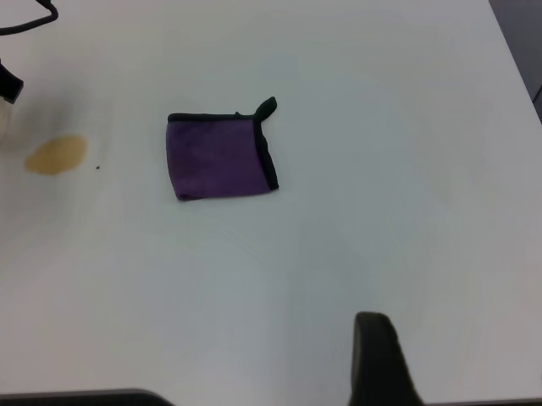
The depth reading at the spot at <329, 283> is 20.0 inches.
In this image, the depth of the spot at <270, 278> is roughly 20.1 inches.
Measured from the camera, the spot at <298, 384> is 18.0 inches away.
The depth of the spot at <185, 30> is 27.7 inches.
